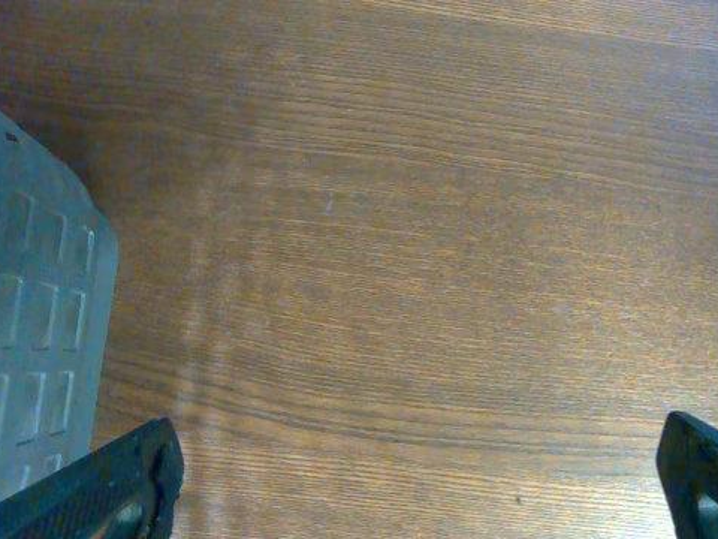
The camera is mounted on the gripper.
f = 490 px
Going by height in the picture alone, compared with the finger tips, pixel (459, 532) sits lower.
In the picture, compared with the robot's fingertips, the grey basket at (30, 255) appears higher.
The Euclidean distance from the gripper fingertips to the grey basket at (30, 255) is 19.8 cm.
